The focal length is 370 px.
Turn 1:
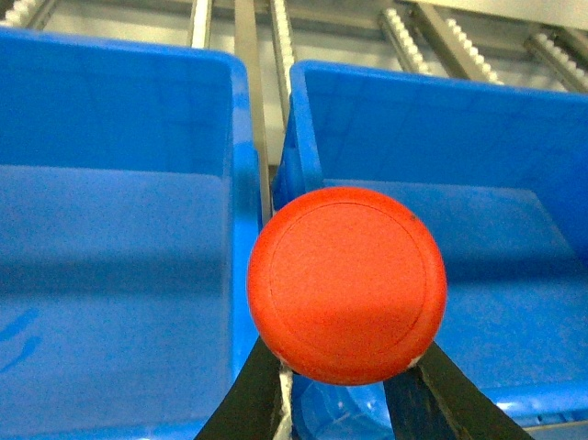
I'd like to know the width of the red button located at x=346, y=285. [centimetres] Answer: around 3.6 cm
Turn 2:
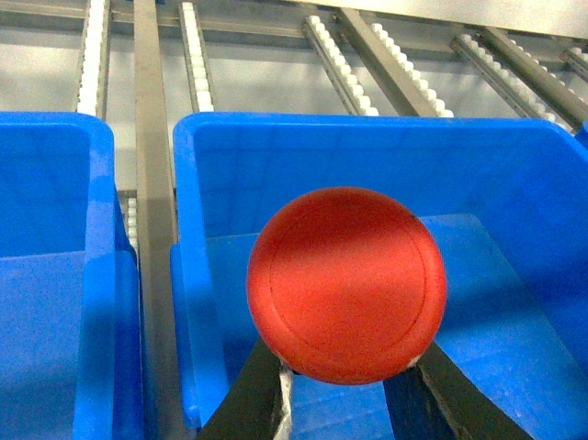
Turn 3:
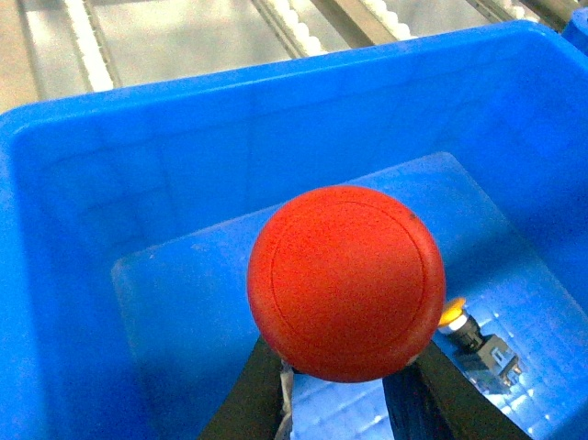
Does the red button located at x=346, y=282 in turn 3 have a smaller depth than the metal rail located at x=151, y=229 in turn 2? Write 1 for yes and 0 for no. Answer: 1
